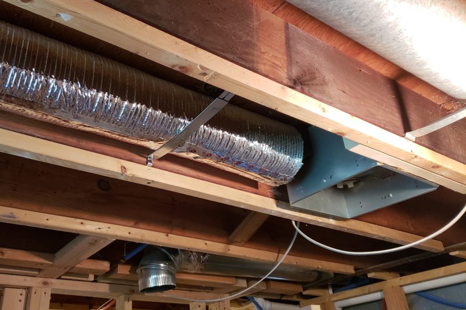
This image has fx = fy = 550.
The real width of the metal duct strap hanger at (190, 127) is roughly 0.03 metres.
The true width of the wood framing stud at (74, 255) is 0.10 metres.
From where the picture was taken, the round galvanized duct pipe at (209, 264) is about 2.81 metres away.
